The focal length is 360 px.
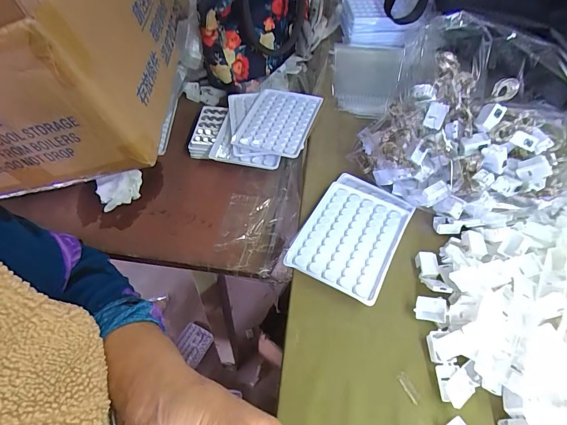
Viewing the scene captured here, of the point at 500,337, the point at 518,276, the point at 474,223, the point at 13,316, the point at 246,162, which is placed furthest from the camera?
the point at 246,162

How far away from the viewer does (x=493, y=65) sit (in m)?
0.381

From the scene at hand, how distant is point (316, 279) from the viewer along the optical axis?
344mm

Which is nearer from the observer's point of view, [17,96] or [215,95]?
[17,96]

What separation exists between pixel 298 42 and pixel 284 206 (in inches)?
14.61

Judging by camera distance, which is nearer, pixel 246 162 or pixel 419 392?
pixel 419 392

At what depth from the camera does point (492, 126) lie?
35.9cm

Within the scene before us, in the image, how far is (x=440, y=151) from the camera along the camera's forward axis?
0.357 m

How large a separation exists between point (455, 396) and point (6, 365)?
0.319 metres

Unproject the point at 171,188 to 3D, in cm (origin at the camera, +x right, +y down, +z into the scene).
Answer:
(-14.9, -3.2, 48.1)

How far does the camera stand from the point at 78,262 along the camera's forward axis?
1.159ft

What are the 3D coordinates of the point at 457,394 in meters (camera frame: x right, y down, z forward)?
(0.141, 0.147, 0.290)

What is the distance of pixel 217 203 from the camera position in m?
0.468

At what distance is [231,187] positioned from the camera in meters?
0.485

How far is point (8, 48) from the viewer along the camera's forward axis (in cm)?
28.5

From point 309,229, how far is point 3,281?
25.4cm

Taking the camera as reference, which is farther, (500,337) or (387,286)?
(387,286)

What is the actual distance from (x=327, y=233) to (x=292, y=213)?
3.27 inches

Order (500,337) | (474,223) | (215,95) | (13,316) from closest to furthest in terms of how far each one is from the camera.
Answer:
(13,316), (500,337), (474,223), (215,95)

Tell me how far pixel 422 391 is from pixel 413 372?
0.051 feet

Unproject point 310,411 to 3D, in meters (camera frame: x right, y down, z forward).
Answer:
(0.022, 0.161, 0.291)

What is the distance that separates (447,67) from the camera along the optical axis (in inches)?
15.25

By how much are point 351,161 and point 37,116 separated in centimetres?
33.6
